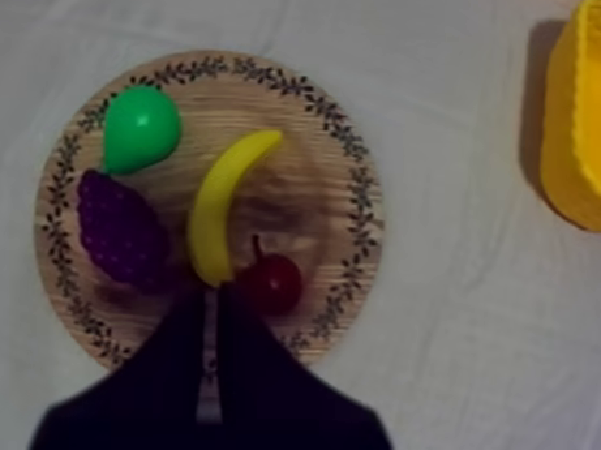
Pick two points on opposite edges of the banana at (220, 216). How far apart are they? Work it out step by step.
Actual size: about 12.5 cm
Endpoints: (199, 275), (252, 132)
Size in the image = sqrt((252 - 199)^2 + (275 - 132)^2) = 153 px
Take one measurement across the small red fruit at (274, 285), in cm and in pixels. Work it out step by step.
Actual size: about 4.9 cm
Endpoints: (246, 267), (297, 301)
Size in the image = sqrt((297 - 246)^2 + (301 - 267)^2) = 61 px
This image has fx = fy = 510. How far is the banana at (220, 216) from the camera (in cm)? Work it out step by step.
Depth = focal length * actual size / size in the image = 510 * 12.5 / 153 = 41.7 cm
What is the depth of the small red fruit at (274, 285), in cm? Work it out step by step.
Depth = focal length * actual size / size in the image = 510 * 4.9 / 61 = 41.0 cm
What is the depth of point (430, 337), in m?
0.410
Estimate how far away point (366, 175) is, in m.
0.426
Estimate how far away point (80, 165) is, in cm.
44.6
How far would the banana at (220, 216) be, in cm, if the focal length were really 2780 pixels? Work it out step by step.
Depth = focal length * actual size / size in the image = 2780 * 12.5 / 153 = 227.1 cm
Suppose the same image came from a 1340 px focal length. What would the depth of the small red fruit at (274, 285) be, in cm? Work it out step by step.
Depth = focal length * actual size / size in the image = 1340 * 4.9 / 61 = 107.6 cm
